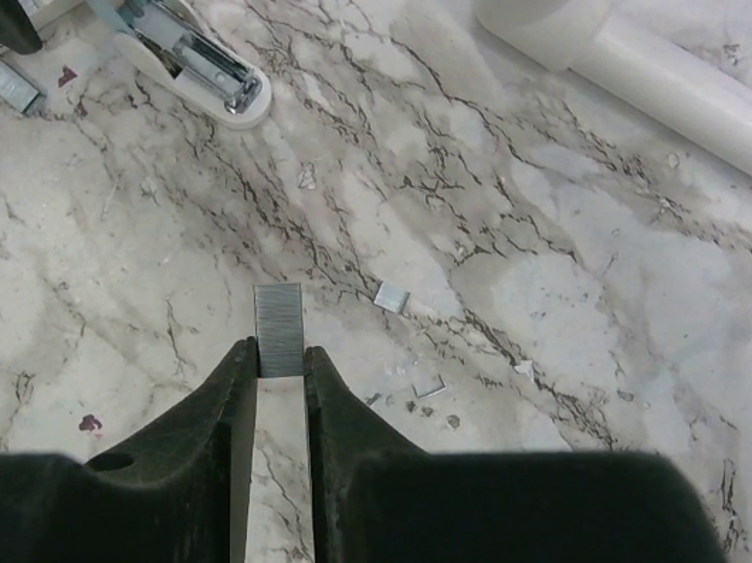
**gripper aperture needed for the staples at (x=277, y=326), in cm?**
That'd be about 1.2 centimeters.

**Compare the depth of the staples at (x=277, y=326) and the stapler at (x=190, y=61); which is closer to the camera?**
The staples is closer to the camera.

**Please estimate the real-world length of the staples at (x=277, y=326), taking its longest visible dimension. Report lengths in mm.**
Best guess, 25 millimeters.

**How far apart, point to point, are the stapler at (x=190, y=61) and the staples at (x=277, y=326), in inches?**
About 5.4 inches apart.

